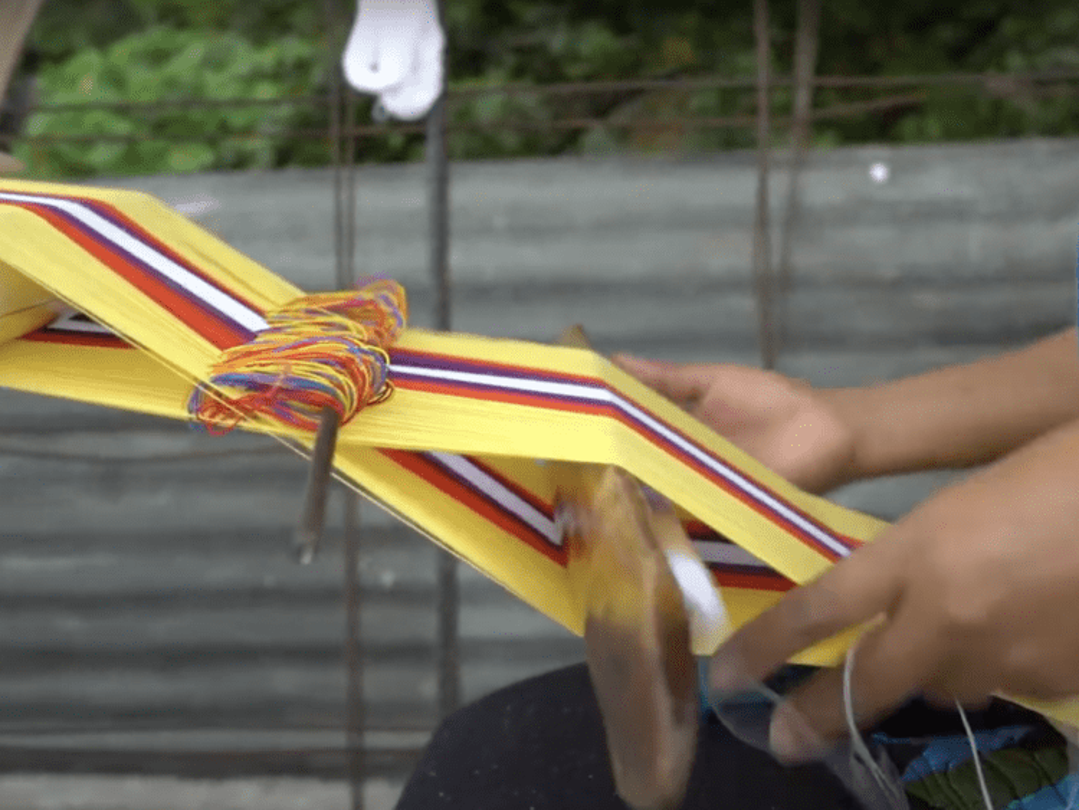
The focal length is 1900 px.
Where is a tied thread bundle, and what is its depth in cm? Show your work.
Location: (307, 361)
Edges: (196, 419), (406, 311)
Apparent size = sqrt((406 - 196)^2 + (419 - 311)^2) = 236 px
True size ≈ 9.0 cm
Distance = focal length * true size / apparent size = 1900 * 9.0 / 236 = 72.5 cm
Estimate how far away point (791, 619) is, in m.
0.71
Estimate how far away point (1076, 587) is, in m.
0.68
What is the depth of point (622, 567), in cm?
70.4
